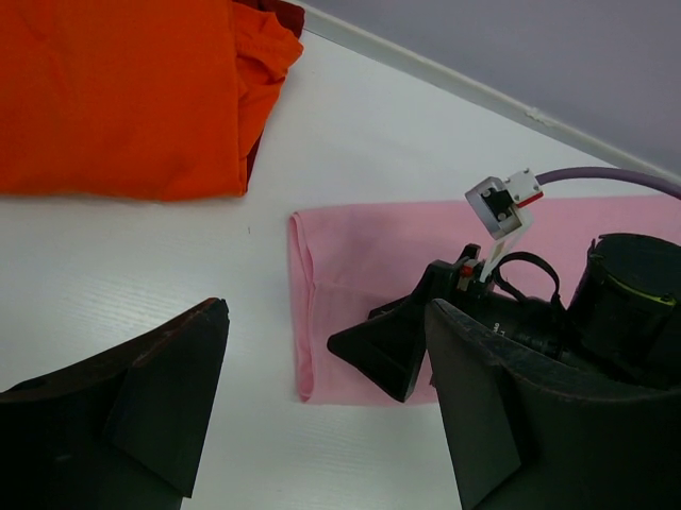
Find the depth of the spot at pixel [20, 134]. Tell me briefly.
Along the camera's viewing axis, the spot at pixel [20, 134] is 30.7 centimeters out.
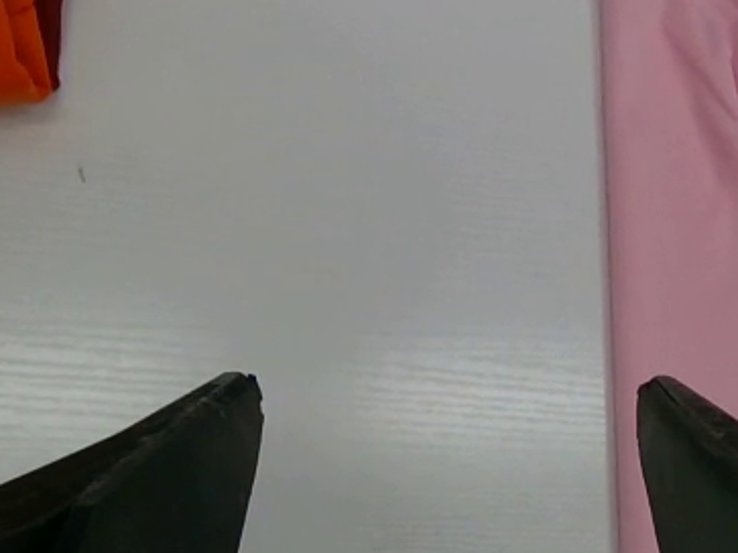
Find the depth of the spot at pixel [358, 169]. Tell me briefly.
Along the camera's viewing axis, the spot at pixel [358, 169] is 37.3 centimeters out.
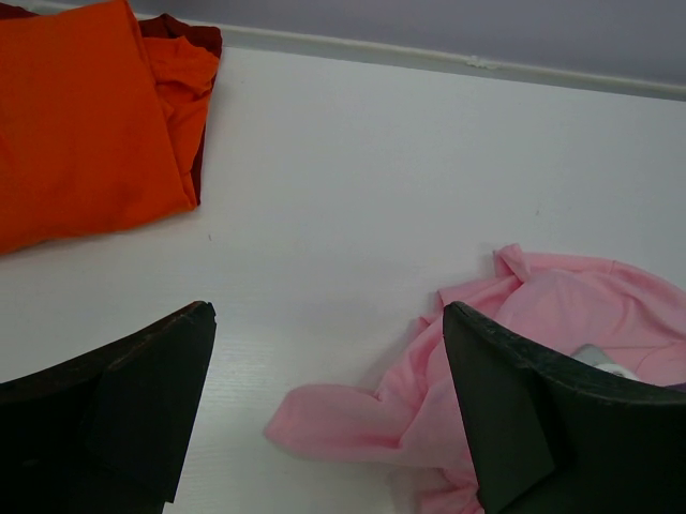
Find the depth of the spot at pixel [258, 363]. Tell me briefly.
Along the camera's viewing axis, the spot at pixel [258, 363] is 37.9 centimeters out.
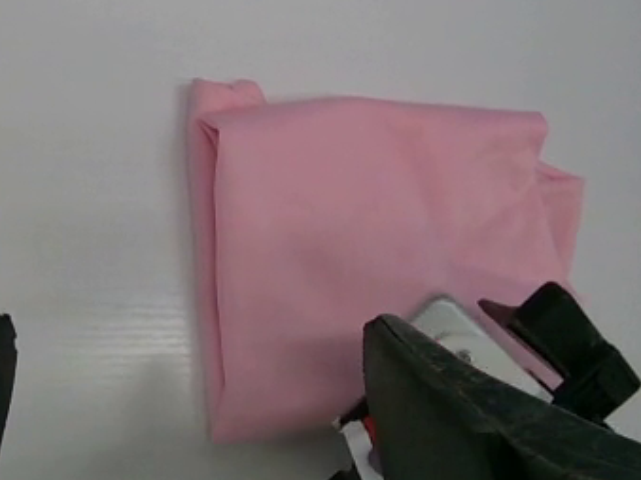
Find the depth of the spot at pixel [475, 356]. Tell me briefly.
Along the camera's viewing axis, the spot at pixel [475, 356] is 25.2 centimeters out.
